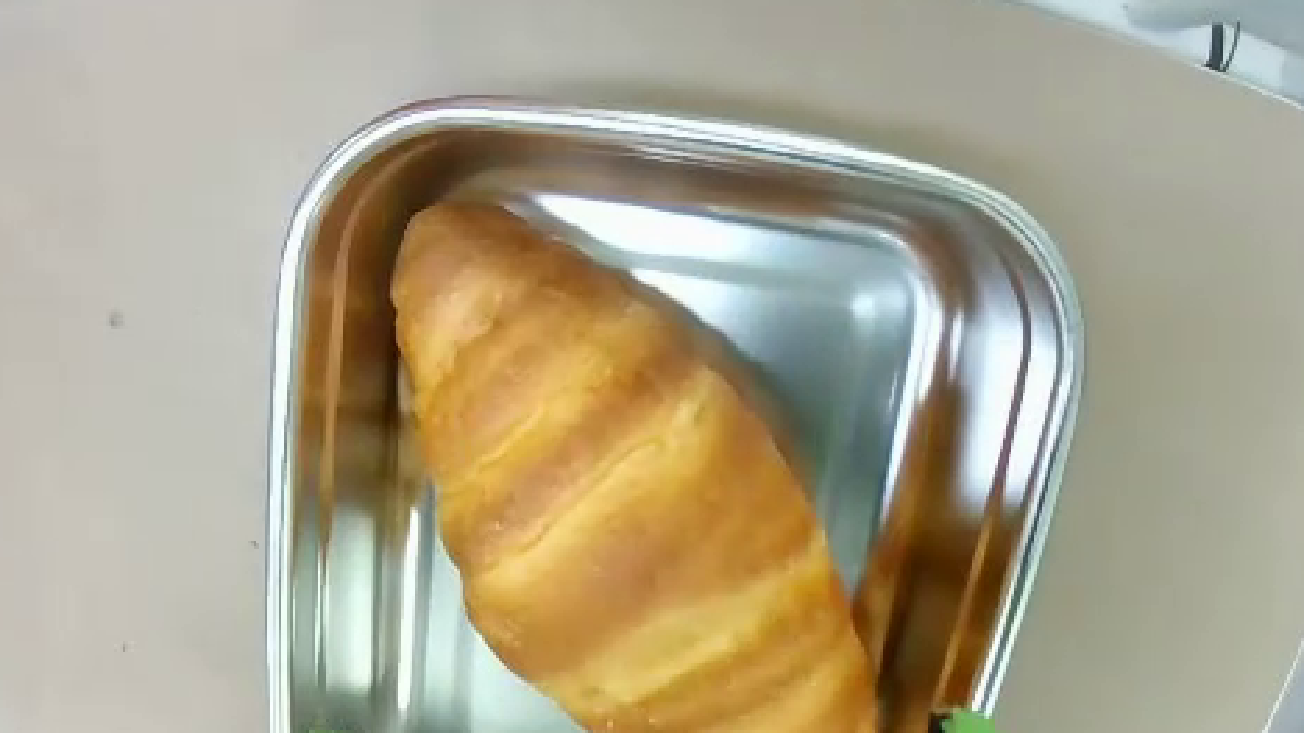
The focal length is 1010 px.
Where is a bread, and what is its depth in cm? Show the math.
Location: (628, 519)
Endpoints: (462, 570), (778, 453)
Size in the image = √((778 − 462)² + (570 − 453)²) = 337 px
Real size ≈ 6.2 cm
Distance from the camera = focal length × real size ÷ size in the image = 1010 × 6.2 ÷ 337 = 18.6 cm
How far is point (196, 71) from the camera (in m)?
0.196
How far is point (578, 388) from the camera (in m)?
0.173
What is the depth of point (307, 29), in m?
0.192
